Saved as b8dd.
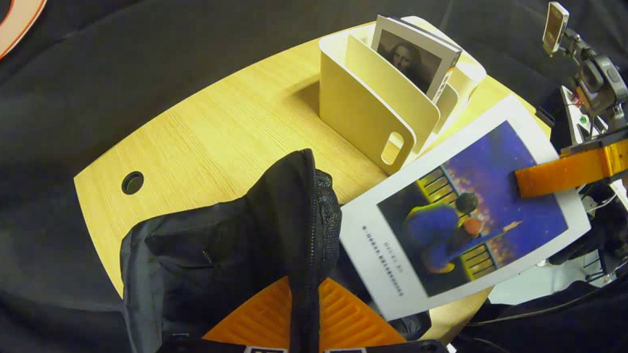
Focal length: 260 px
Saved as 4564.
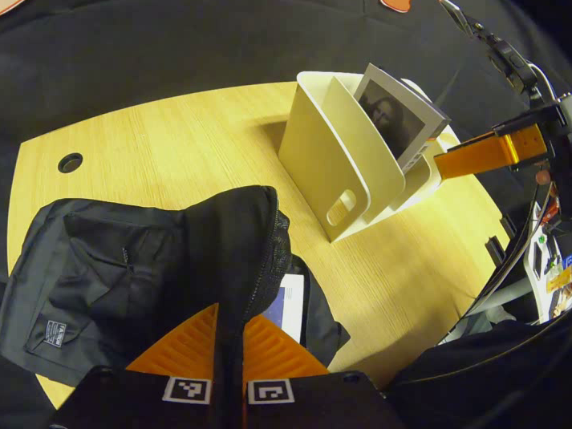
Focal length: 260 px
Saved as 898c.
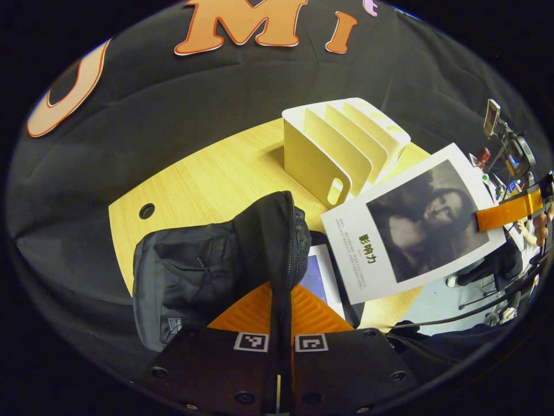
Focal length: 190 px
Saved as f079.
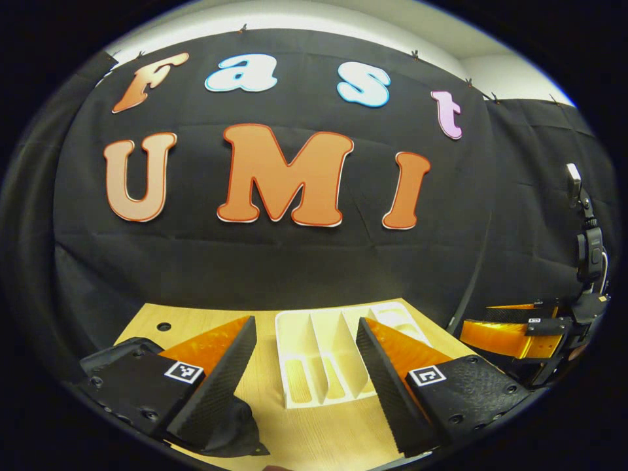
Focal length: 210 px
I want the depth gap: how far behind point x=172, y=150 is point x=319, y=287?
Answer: around 273 mm
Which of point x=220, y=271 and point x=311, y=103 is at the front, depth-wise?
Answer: point x=311, y=103
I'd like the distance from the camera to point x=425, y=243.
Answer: around 764 mm
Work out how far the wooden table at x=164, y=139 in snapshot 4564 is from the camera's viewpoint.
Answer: around 464 mm
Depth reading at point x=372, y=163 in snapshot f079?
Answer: around 635 mm
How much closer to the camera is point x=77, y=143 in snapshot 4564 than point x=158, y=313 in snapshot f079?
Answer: 248 mm
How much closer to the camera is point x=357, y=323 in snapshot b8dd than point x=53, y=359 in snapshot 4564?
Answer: 85 mm
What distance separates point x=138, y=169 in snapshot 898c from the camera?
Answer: around 457 mm
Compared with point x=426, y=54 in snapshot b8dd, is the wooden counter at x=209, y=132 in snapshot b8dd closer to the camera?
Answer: no
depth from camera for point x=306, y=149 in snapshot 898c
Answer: around 380 mm
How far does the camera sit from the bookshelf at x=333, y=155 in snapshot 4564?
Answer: around 349 mm
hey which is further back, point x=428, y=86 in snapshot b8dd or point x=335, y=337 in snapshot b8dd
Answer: point x=428, y=86 in snapshot b8dd
